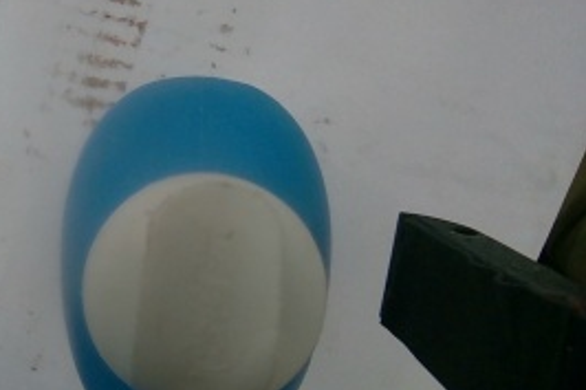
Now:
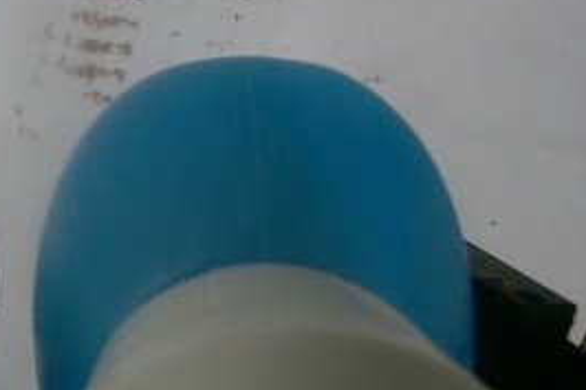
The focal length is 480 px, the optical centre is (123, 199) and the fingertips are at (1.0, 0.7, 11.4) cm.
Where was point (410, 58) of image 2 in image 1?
[352, 105]
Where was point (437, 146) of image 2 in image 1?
[373, 178]
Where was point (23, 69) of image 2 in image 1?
[33, 98]
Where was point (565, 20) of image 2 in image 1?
[471, 82]
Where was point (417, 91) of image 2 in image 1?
[358, 132]
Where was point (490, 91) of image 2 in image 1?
[416, 135]
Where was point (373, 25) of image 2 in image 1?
[323, 77]
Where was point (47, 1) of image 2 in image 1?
[57, 44]
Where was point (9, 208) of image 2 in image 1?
[13, 217]
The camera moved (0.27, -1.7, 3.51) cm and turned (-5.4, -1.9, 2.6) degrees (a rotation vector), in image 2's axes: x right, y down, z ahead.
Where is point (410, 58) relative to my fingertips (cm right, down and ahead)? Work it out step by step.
Match in image 1: (352, 105)
Lens distortion: small
Without the rotation = (352, 105) rotated by (5.4, 1.9, -2.6) degrees = (372, 44)
Shift in x = 372 - 410 = -38 px
Pixels from centre = 372 - 123 = 249 px
Depth = (focal length × move right - pixels from centre × move ahead) / shift = (480 × 0.27 - 249 × 3.51) / (-38) = (129.6 - 873.99) / (-38) = -744.39 / (-38) = 19.6 cm
Right of the camera = (x - centre x) × depth / focal length = (410 - 123) × 19.6 / 480 = 11.7 cm
Down from the camera = (y - centre y) × depth / focal length = (58 - 199) × 19.6 / 480 = -5.8 cm
Offset = (right, down, depth) - fingertips = (11.7, -5.8, 19.6) - (1.0, 0.7, 11.4) = (10.7, -6.5, 8.2) cm
Between the fingers? no
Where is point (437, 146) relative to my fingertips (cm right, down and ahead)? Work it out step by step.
Match in image 1: (373, 178)
Lens distortion: small
Without the rotation = (373, 178) rotated by (5.4, 1.9, -2.6) degrees = (394, 119)
Shift in x = 394 - 437 = -43 px
Pixels from centre = 394 - 123 = 271 px
Depth = (focal length × move right - pixels from centre × move ahead) / shift = (480 × 0.27 - 271 × 3.51) / (-43) = (129.6 - 951.21) / (-43) = -821.61 / (-43) = 19.1 cm
Right of the camera = (x - centre x) × depth / focal length = (437 - 123) × 19.1 / 480 = 12.5 cm
Down from the camera = (y - centre y) × depth / focal length = (146 - 199) × 19.1 / 480 = -2.1 cm
Offset = (right, down, depth) - fingertips = (12.5, -2.1, 19.1) - (1.0, 0.7, 11.4) = (11.5, -2.8, 7.7) cm
Between the fingers? no
